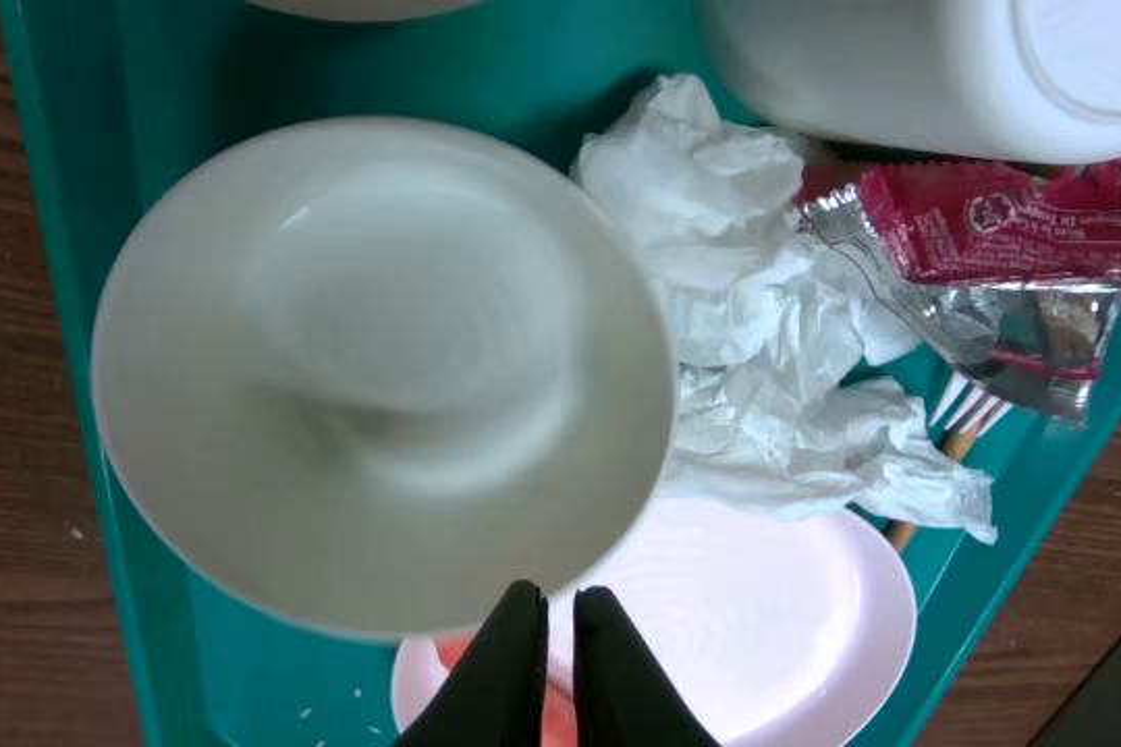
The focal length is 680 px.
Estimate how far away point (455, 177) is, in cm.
15.0
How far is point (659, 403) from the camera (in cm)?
15.0
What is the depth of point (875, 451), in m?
0.200
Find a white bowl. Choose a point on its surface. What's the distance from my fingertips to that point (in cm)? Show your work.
Where the fingertips would meet: pixel (555, 614), depth ≈ 9.5 cm
White bowl: pixel (383, 386), depth ≈ 18.5 cm
Ahead = object depth − fingertip depth = 18.5 − 9.5 = 9.0 cm
Right of the fingertips ≈ -4.8 cm
Down from the fingertips ≈ -3.1 cm
Straight-line distance = √(ahead² + right² + down²) = √(9.0² + (-4.8)² + (-3.1)²) = 10.7 cm
